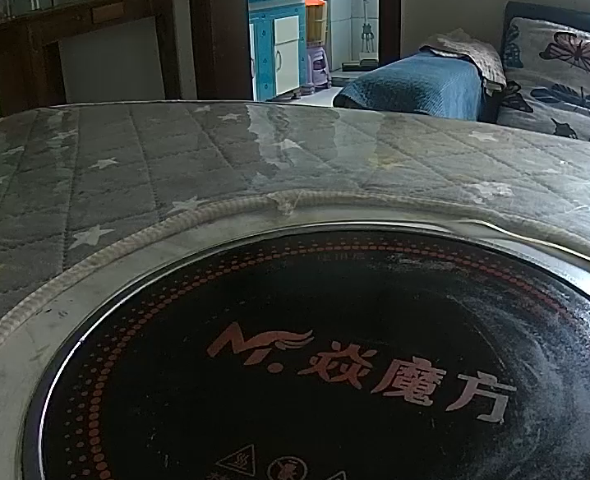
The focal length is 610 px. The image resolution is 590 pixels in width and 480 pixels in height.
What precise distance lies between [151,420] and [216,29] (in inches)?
95.71

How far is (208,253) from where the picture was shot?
305 mm

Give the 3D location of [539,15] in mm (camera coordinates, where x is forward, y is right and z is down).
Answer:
(1678, 703, -722)

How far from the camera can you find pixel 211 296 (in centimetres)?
26.6

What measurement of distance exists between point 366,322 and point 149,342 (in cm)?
8.7

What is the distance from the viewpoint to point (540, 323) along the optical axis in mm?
232

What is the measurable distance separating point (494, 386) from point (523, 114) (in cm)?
143.3

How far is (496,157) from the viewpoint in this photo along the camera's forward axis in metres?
0.415

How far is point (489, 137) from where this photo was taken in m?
0.460

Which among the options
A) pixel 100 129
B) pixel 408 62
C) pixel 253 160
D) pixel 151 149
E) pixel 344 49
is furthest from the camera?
pixel 344 49

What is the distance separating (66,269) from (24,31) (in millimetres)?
1832

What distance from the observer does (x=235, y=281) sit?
0.277 metres

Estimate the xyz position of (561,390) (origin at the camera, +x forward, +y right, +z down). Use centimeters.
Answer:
(19.4, 9.3, 5.0)

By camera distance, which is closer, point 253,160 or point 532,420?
point 532,420

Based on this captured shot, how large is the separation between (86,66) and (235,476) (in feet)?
9.260

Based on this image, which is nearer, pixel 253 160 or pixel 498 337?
pixel 498 337

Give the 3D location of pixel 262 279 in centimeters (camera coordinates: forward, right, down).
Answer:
(27.7, -1.5, 1.7)

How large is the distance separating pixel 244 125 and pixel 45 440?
36.6 centimetres

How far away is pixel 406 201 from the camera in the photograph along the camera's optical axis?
34.0cm

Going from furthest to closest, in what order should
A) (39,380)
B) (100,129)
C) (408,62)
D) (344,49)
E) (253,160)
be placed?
(344,49), (408,62), (100,129), (253,160), (39,380)

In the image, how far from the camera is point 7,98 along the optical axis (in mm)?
2859

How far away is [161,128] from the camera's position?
0.531 metres

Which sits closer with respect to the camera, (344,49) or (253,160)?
(253,160)
